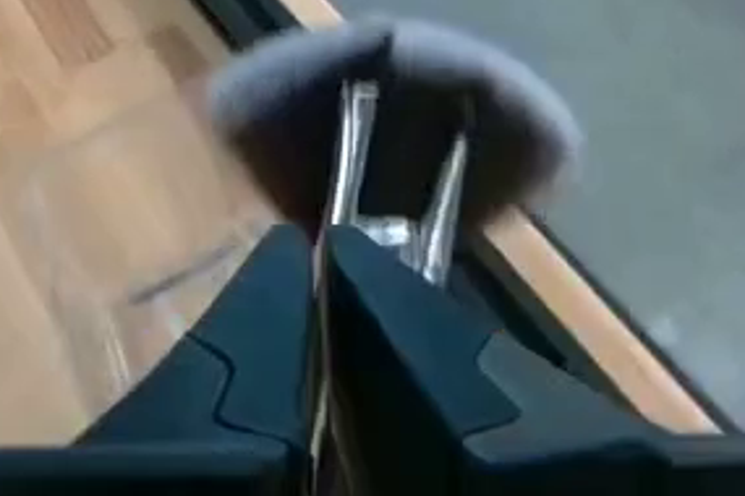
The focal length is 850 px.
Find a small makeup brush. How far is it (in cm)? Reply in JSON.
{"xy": [453, 87], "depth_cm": 15.1}
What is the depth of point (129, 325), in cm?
25.0
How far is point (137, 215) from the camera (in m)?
0.270
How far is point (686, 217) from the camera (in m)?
1.178
